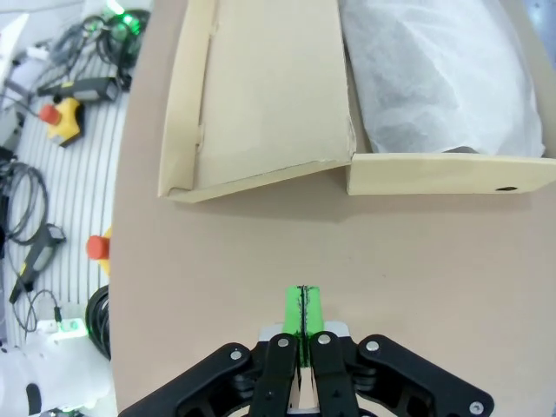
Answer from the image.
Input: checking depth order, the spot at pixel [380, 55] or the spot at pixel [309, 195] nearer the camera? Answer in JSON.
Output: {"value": "spot at pixel [380, 55]"}
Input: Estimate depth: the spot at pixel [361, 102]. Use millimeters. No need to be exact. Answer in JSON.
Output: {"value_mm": 289}
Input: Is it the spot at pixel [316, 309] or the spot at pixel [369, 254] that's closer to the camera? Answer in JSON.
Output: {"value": "spot at pixel [316, 309]"}
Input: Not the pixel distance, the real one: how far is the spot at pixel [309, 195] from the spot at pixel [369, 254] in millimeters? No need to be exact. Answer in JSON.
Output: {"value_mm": 89}
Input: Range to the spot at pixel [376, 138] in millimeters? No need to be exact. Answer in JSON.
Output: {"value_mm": 271}
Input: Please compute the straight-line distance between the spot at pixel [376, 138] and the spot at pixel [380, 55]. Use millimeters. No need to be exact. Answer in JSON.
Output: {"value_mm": 86}
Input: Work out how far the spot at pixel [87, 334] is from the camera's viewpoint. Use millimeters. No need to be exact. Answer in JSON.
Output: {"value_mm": 468}
